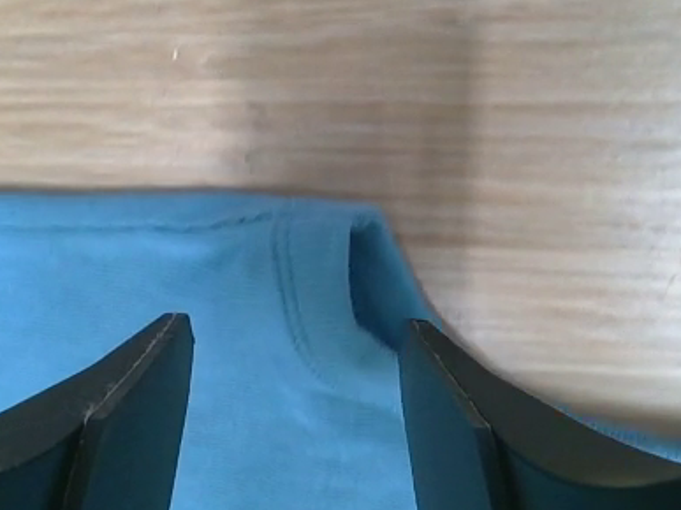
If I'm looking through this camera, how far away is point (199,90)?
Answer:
about 169 mm
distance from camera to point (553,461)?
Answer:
about 73 mm
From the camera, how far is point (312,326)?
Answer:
about 181 mm
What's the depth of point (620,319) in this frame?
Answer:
about 169 mm
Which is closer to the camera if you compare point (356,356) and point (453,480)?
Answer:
point (453,480)
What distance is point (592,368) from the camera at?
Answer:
about 175 mm
